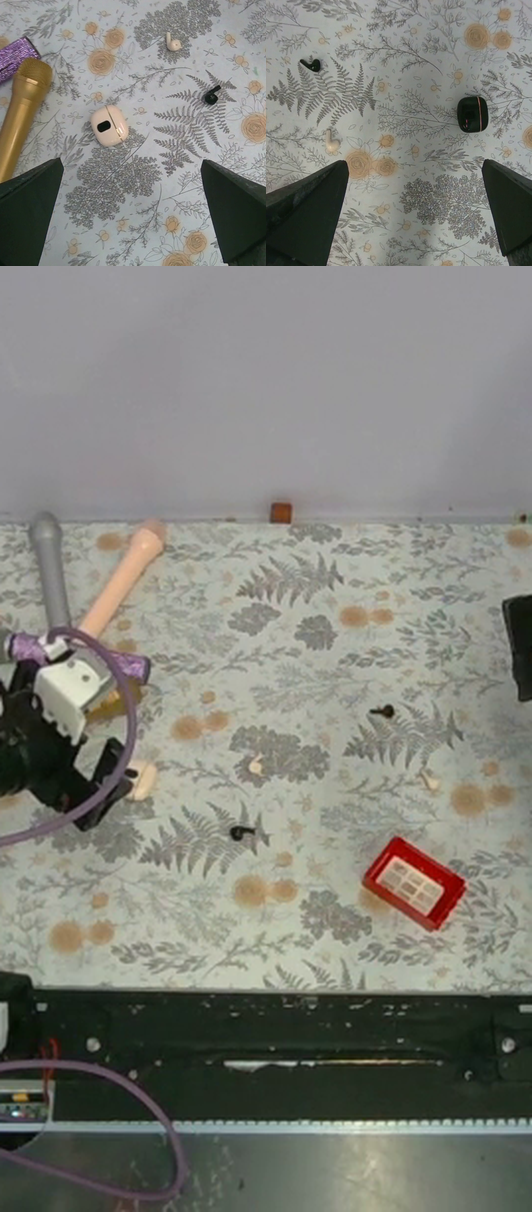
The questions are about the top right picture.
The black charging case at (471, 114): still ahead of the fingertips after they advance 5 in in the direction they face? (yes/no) yes
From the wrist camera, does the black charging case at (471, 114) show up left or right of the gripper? right
